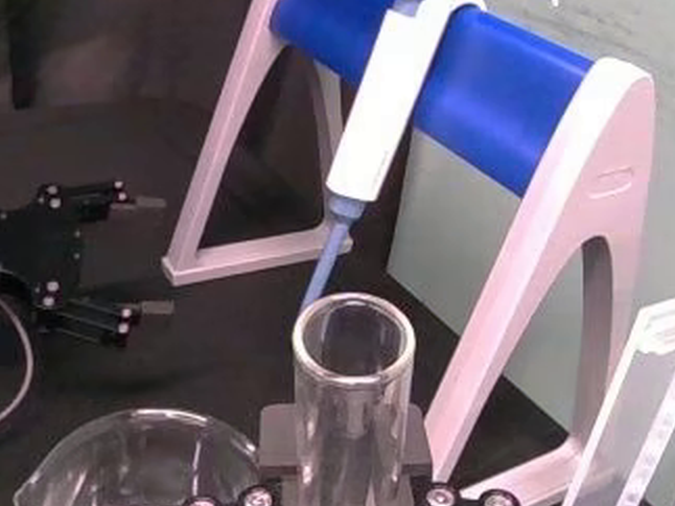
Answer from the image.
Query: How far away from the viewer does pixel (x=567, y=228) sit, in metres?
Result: 0.373 metres
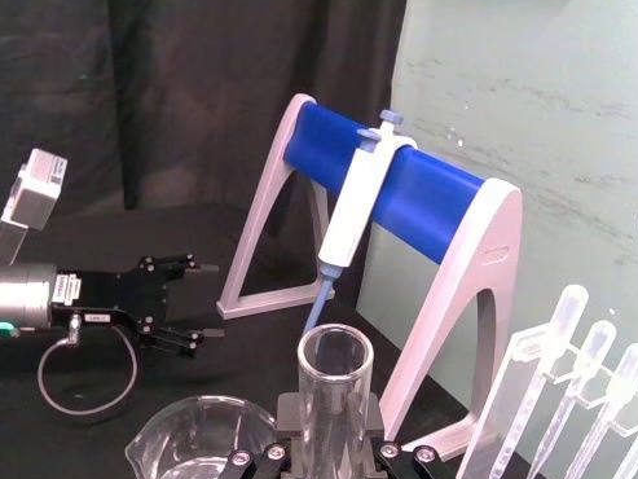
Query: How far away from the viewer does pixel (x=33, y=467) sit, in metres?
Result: 0.403 metres
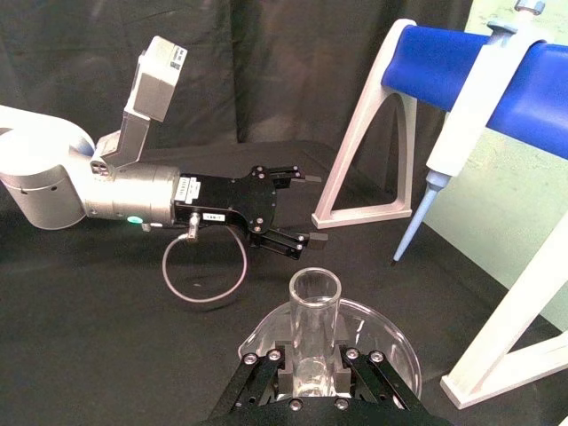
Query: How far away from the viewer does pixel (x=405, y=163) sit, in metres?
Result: 0.515 metres
